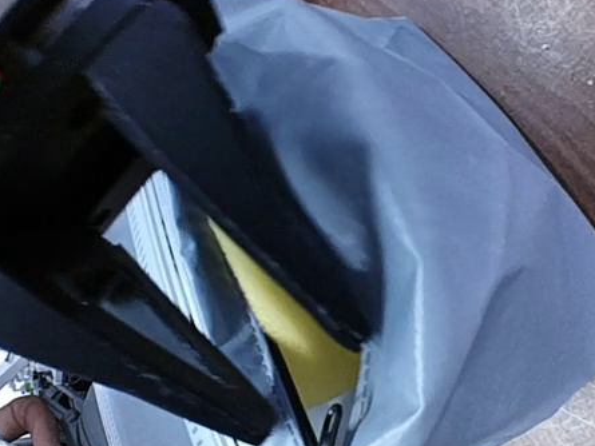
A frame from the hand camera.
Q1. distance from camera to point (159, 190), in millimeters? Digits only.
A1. 428

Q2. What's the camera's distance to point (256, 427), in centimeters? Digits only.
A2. 9.4

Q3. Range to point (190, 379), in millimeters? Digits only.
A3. 89

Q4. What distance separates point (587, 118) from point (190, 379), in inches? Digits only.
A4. 5.5

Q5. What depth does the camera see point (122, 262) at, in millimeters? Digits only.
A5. 116

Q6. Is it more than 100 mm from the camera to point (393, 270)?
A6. No

